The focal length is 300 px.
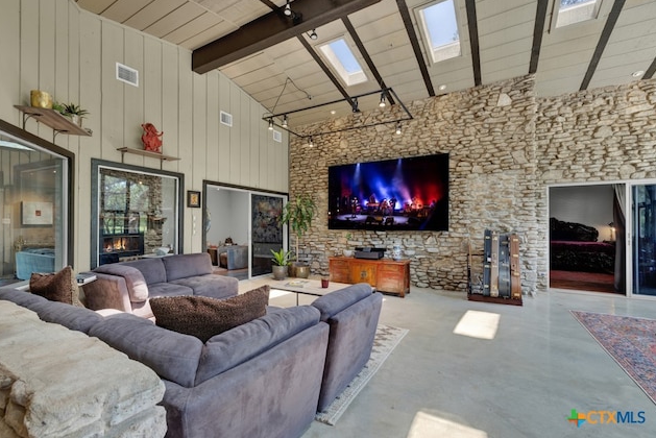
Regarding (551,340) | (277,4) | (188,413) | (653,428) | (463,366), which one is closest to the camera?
(188,413)

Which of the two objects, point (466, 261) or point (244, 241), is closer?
point (466, 261)

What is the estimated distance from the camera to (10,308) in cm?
161

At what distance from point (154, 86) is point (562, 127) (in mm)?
7146

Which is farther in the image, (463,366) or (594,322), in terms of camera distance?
(594,322)

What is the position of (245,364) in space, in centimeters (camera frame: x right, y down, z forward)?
(-38, 67, 138)

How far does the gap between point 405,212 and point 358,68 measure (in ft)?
9.47

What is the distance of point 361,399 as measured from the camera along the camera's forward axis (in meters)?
2.26

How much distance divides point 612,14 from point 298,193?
20.2 feet

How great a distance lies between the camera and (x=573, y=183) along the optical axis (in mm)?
5545

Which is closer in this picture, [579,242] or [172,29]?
[172,29]

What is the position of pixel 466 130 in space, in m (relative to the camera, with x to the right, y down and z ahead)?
(2.64, -1.68, 5.76)

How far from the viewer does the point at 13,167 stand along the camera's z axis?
2.71 meters

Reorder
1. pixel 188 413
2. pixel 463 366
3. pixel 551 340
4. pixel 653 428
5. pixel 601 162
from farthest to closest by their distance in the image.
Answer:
pixel 601 162
pixel 551 340
pixel 463 366
pixel 653 428
pixel 188 413

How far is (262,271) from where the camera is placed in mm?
7221

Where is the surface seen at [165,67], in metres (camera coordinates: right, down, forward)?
(-2.64, -2.46, 4.88)

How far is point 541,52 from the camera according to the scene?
15.4 ft

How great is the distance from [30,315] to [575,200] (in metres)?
10.9

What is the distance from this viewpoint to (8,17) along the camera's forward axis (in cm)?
268

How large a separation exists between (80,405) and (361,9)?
461 centimetres

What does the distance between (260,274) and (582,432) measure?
20.1ft

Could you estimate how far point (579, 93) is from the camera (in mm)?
5468

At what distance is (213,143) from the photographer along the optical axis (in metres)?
5.74
